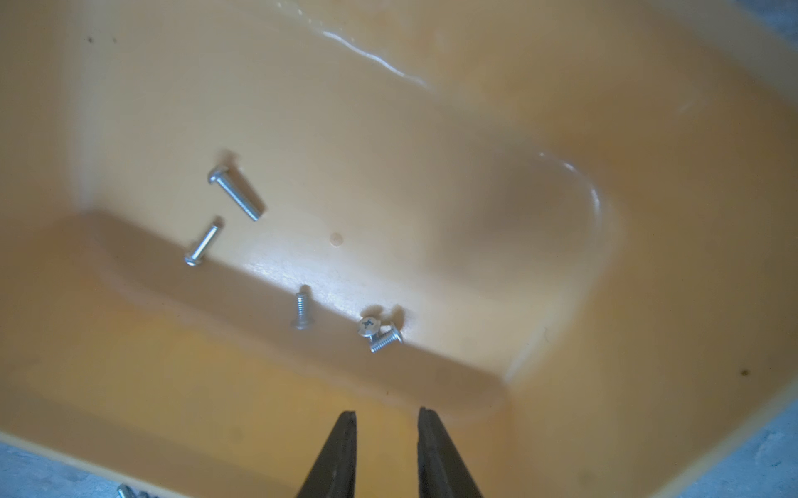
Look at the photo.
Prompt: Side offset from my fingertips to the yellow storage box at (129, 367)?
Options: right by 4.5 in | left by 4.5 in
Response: left by 4.5 in

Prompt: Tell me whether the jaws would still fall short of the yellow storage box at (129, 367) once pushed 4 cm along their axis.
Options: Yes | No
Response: No

